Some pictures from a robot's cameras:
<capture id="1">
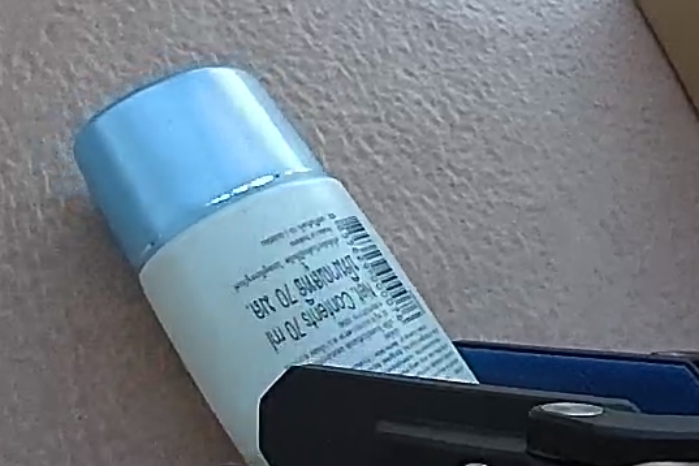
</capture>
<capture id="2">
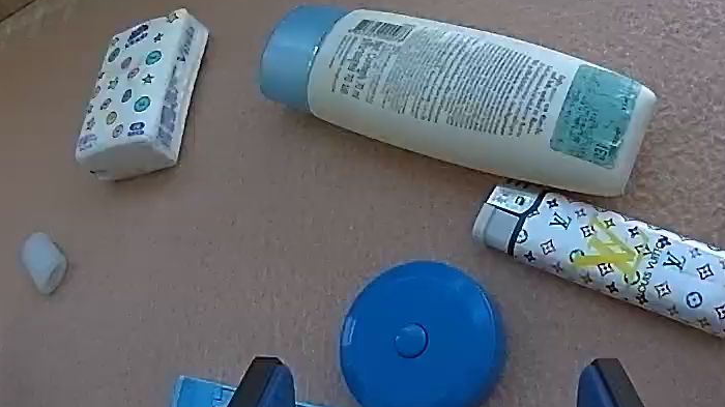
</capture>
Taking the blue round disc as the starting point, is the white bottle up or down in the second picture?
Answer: Up
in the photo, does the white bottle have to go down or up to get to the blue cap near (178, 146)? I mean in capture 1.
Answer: Up
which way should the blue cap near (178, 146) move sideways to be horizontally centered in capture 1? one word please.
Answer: Right
